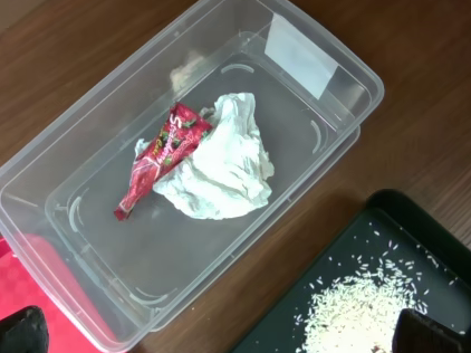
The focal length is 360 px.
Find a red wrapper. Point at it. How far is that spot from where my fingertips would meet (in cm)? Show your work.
Where the fingertips would meet: at (219, 325), depth ≈ 9.5 cm
Red wrapper: at (184, 130), depth ≈ 38.0 cm
Forward = object depth − fingertip depth = 38.0 − 9.5 = 28.5 cm
Right of the fingertips ≈ -3.6 cm
Down from the fingertips ≈ -10.0 cm
Distance = √(forward² + right² + down²) = √(28.5² + (-3.6)² + (-10.0)²) = 30.4 cm
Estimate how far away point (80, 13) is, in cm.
47.1
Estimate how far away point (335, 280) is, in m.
0.369
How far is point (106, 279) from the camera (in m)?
0.379
